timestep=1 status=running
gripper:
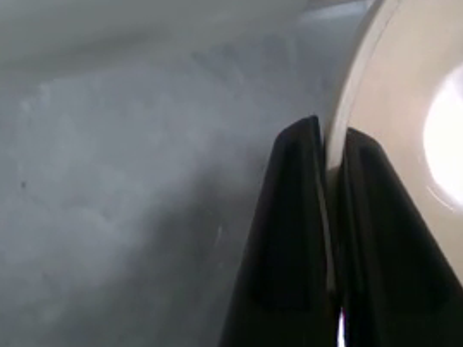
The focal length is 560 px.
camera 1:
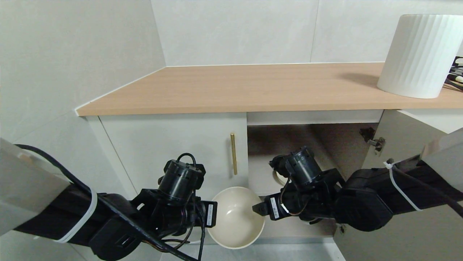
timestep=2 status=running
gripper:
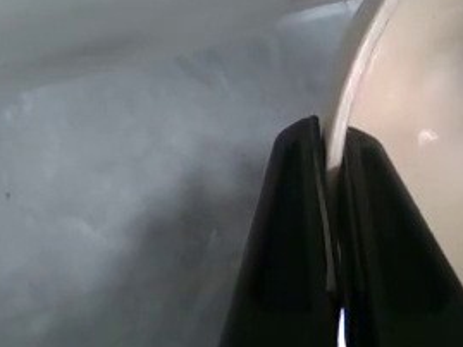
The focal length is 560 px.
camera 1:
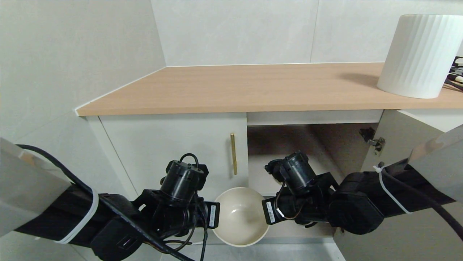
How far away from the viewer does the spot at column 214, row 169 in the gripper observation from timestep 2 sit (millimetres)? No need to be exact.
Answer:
665
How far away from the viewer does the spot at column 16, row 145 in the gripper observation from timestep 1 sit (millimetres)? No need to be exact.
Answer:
643
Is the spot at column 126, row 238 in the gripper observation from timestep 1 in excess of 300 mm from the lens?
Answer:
Yes
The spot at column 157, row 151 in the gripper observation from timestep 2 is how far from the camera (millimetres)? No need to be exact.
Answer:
659
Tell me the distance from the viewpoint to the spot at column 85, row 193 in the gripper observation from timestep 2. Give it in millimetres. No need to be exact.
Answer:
650
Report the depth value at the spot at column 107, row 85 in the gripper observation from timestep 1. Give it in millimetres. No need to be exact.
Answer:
655
